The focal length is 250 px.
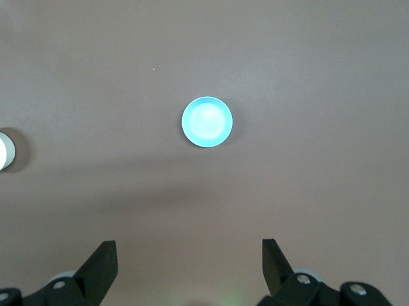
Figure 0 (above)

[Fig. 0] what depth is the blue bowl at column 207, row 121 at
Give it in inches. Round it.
24 in.

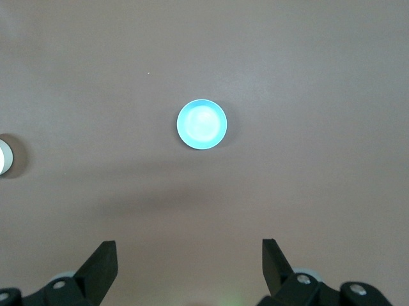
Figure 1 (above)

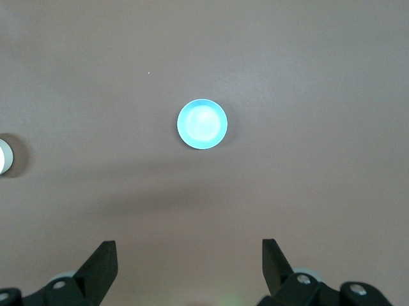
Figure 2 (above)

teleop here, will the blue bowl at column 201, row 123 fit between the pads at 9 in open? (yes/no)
Yes

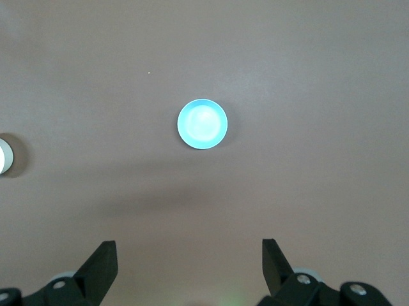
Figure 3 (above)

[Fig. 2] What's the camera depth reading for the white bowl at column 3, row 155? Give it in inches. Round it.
Roughly 24 in from the viewpoint.

